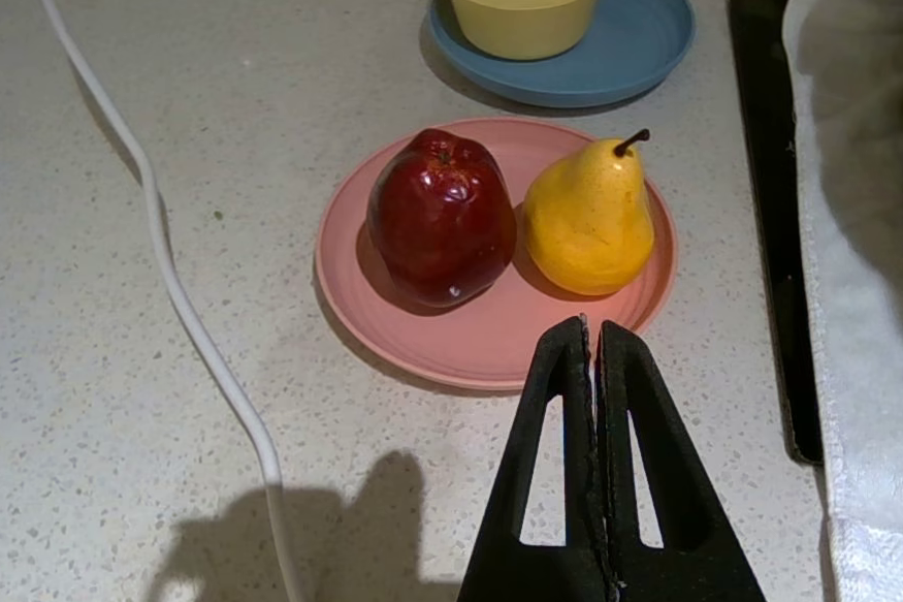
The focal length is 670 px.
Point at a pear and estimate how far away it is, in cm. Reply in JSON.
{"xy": [587, 201], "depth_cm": 31.7}
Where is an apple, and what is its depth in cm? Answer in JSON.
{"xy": [441, 222], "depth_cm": 30.8}
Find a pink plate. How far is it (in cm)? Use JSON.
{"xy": [463, 346], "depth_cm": 34.0}
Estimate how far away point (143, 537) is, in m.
0.287
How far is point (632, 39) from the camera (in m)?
0.470
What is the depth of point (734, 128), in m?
0.441
